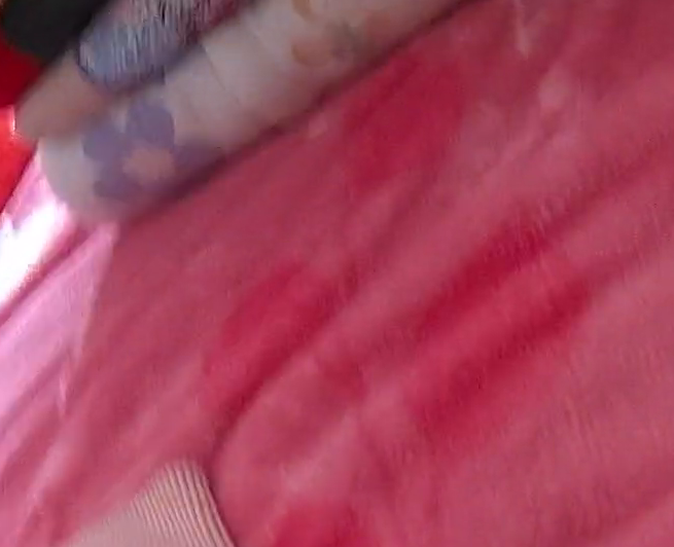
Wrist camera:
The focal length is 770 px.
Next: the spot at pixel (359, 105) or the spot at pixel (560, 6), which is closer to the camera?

The spot at pixel (560, 6).

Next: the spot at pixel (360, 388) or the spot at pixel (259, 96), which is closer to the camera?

The spot at pixel (360, 388).

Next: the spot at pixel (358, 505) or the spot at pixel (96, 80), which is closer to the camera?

The spot at pixel (358, 505).

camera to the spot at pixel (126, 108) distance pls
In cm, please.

27.3 centimetres.

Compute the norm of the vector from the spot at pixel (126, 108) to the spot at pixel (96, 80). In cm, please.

1.6 centimetres.

